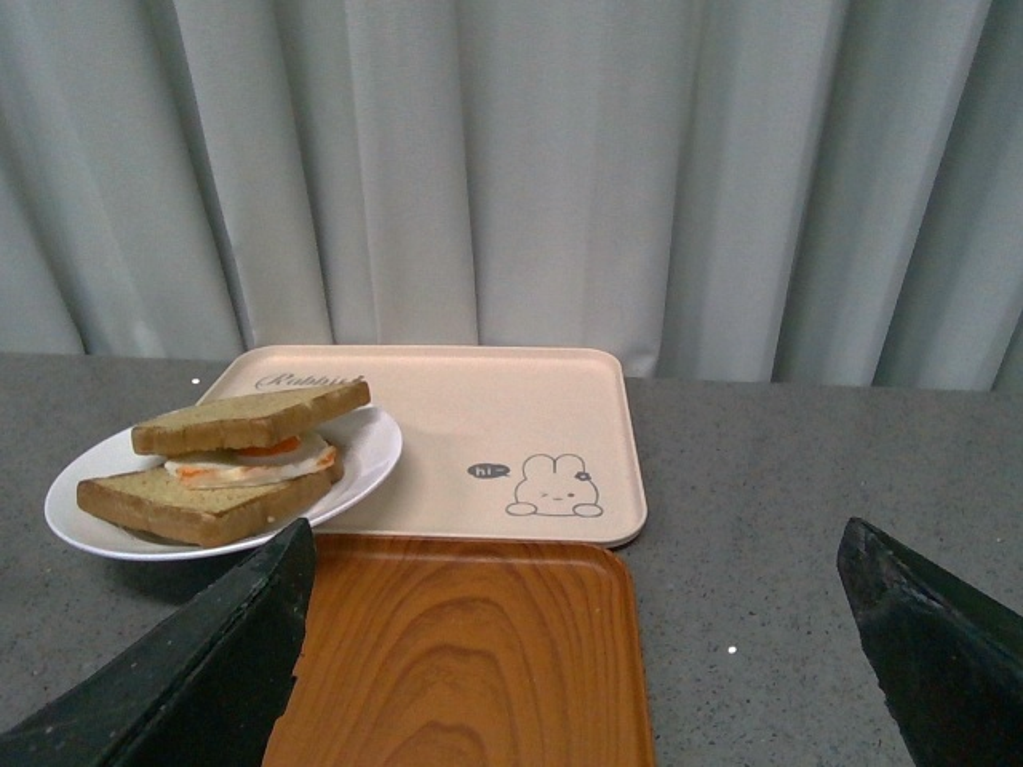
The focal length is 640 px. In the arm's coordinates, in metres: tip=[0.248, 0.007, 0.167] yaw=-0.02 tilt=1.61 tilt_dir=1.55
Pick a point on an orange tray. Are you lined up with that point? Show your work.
Orange tray: at (453, 654)
Where the gripper would land if it went straight down: below the picture
Error right in the picture ≈ -0.048 m
Error up in the picture ≈ 0.164 m
Picture right, in the arm's axes = (cos(yaw), sin(yaw)) = (cos(-0.02), sin(-0.02)) = (1.000, -0.020)
Picture up, in the arm's axes = (-sin(yaw), cos(yaw)) = (0.020, 1.000)
Move = error right · picture right + error up · picture up = -0.048 · (1.000, -0.020) + 0.164 · (0.020, 1.000) = (-0.045, 0.165) m
Goal = tip + move = (0.248, 0.007) + (-0.045, 0.165) = (0.203, 0.172) m
Distance to move = √((-0.045)² + 0.165²) = 0.171 m
Lined up (within 0.02 m)? 0.171 ≥ 0.02, so no
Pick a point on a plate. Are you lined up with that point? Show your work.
Plate: at (368, 432)
Where the gripper would land if it went straight down: below the picture
Error right in the picture ≈ -0.127 m
Error up in the picture ≈ 0.345 m
Picture right, in the arm's axes = (cos(yaw), sin(yaw)) = (cos(-0.02), sin(-0.02)) = (1.000, -0.020)
Picture up, in the arm's axes = (-sin(yaw), cos(yaw)) = (0.020, 1.000)
Move = error right · picture right + error up · picture up = -0.127 · (1.000, -0.020) + 0.345 · (0.020, 1.000) = (-0.120, 0.348) m
Goal = tip + move = (0.248, 0.007) + (-0.120, 0.348) = (0.128, 0.355) m
Distance to move = √((-0.120)² + 0.348²) = 0.368 m
Lined up (within 0.02 m)? 0.368 ≥ 0.02, so no
